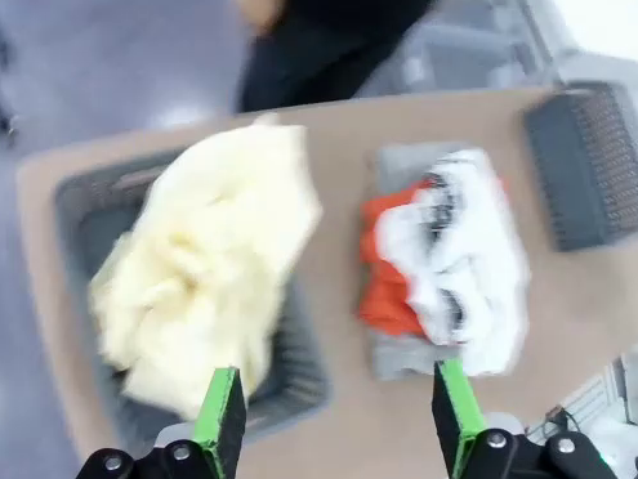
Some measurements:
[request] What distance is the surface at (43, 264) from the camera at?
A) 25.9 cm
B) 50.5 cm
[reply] B) 50.5 cm
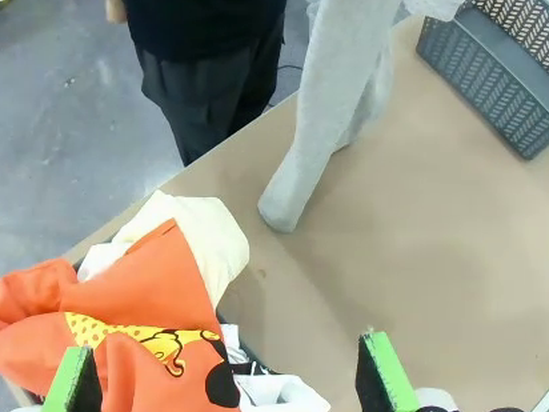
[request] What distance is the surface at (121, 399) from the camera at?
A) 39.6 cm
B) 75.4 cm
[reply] A) 39.6 cm
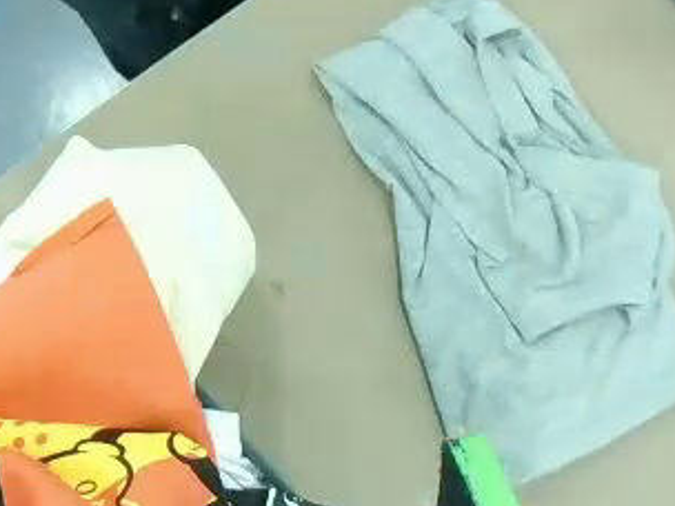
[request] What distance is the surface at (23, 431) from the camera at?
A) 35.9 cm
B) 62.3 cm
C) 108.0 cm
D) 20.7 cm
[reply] A) 35.9 cm
